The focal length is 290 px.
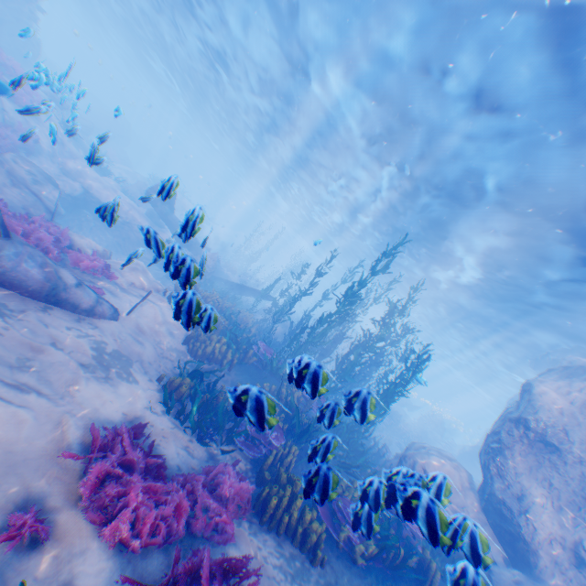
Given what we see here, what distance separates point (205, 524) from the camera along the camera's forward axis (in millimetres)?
4539

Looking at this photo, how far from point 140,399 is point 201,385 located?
2.47m

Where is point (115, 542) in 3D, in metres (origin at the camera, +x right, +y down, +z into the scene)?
(-2.16, 3.04, 3.57)

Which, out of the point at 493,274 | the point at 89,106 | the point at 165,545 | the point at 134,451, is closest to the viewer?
the point at 165,545

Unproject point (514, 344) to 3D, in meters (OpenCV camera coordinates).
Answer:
(17.61, 4.12, 23.33)

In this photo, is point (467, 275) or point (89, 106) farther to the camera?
point (89, 106)

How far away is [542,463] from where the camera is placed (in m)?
9.45

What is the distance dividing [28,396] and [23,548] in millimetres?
2202

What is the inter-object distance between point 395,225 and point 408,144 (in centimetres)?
863

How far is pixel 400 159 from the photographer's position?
50.1ft

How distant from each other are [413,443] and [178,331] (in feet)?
34.1

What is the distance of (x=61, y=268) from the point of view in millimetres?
6910

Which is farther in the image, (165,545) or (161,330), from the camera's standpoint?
(161,330)

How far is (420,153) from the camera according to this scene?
45.2ft

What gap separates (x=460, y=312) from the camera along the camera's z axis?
26.4 metres

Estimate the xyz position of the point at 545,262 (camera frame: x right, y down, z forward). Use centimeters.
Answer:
(1160, -141, 1348)

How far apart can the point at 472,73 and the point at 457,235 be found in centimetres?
940

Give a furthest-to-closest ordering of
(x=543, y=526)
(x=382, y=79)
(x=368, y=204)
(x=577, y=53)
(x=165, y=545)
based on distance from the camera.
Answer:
(x=368, y=204), (x=382, y=79), (x=543, y=526), (x=577, y=53), (x=165, y=545)

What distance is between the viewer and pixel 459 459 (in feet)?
84.0

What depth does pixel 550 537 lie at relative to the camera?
8195mm

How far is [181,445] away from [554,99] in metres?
13.0

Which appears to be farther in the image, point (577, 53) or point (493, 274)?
point (493, 274)

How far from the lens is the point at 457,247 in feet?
59.2
